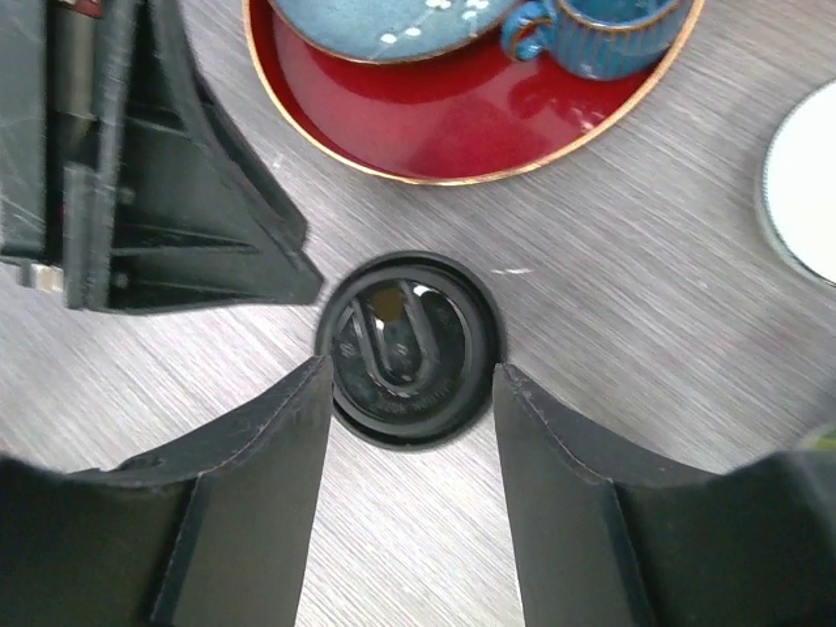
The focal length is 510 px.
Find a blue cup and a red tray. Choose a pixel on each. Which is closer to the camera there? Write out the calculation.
Blue cup: pixel (602, 39), depth ≈ 26.8 cm
Red tray: pixel (465, 116), depth ≈ 33.7 cm
Comparison: 26.8 < 33.7
Closer: blue cup
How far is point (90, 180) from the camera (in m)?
0.135
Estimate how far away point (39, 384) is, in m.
0.402
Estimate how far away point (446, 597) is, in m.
0.321
